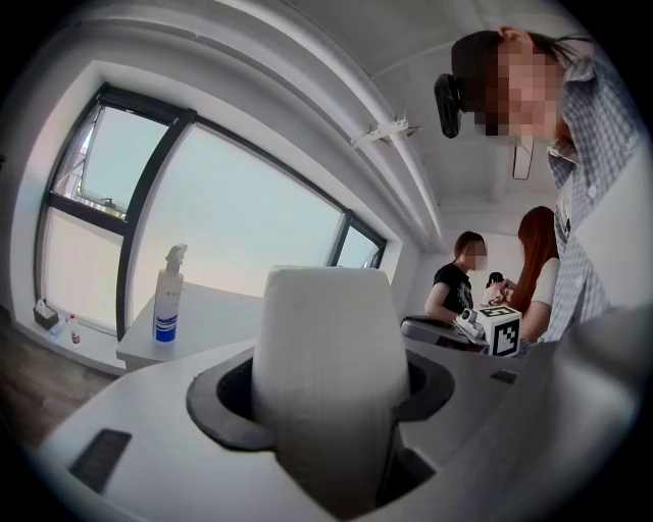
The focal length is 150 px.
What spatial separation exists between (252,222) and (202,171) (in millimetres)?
522

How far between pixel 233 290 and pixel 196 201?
704 millimetres

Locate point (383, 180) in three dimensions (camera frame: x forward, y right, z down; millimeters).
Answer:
(1312, 544, -763)

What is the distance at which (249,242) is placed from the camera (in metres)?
1.121

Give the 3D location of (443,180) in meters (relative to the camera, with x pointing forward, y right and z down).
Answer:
(2.169, 2.097, -1.437)

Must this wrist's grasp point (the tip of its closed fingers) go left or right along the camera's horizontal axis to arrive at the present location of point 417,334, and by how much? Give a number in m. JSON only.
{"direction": "right", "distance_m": 0.140}

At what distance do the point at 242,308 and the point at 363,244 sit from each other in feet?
5.685

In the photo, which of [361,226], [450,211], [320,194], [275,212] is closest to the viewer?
[275,212]

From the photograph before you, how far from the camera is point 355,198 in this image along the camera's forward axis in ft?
4.396

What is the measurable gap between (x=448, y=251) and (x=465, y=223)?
615 millimetres

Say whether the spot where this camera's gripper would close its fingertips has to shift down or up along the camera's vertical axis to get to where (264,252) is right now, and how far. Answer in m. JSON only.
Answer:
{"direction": "up", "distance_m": 0.128}

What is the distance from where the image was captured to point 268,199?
1158 mm

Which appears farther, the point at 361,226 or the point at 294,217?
the point at 361,226

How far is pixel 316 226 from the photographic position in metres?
1.512

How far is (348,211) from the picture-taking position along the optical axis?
1.616 metres

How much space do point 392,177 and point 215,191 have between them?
4.518 feet

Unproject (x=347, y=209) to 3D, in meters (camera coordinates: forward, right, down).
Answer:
(1.622, 0.237, -0.567)

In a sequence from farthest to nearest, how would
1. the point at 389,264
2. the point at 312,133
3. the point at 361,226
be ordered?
1. the point at 389,264
2. the point at 361,226
3. the point at 312,133

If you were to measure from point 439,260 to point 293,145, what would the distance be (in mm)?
2753

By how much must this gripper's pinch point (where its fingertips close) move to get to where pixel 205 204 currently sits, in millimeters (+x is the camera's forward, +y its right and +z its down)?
(754, -830, -445)

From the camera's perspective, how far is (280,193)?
1.210 metres

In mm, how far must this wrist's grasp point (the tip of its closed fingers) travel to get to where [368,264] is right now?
2216

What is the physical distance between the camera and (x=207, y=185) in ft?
2.765

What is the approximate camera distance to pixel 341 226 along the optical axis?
1626 millimetres

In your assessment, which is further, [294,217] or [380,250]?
[380,250]

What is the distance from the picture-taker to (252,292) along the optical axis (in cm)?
120.1

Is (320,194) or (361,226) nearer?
(320,194)
